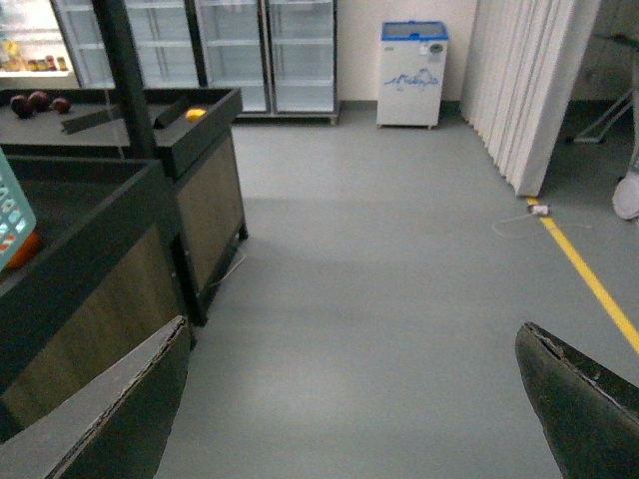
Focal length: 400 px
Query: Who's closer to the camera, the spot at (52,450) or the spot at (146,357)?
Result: spot at (52,450)
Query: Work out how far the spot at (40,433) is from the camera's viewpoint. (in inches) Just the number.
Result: 2.5
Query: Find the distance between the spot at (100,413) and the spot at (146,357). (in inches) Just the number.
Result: 0.6
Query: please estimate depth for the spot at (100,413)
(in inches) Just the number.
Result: 2.6
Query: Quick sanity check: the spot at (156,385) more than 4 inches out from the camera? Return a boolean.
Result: False
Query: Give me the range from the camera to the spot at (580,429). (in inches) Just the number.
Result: 3.1
